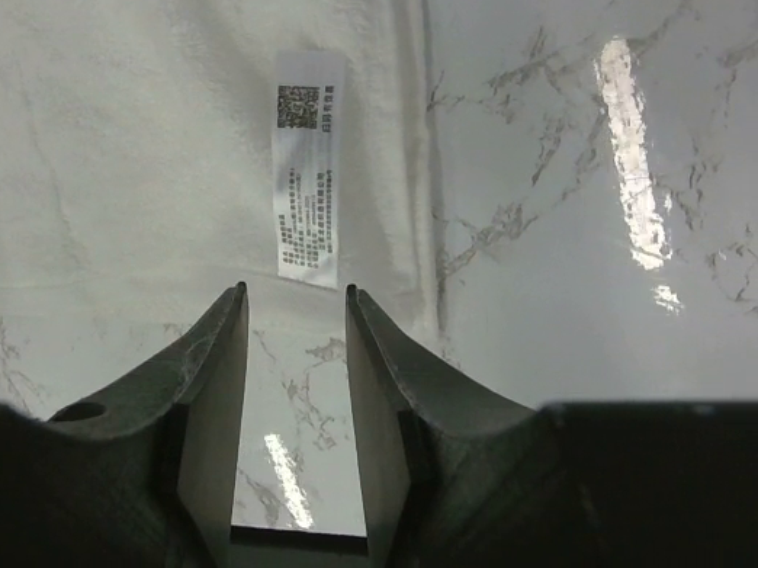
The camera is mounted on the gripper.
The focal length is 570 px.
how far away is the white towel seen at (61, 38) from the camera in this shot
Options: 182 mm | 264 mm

264 mm

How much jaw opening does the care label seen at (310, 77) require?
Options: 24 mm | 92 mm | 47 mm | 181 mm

24 mm

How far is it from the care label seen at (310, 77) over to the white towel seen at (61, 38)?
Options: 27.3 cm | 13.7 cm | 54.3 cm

13.7 cm

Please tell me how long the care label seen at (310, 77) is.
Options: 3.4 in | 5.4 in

3.4 in

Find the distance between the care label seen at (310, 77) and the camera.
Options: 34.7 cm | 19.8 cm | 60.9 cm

19.8 cm

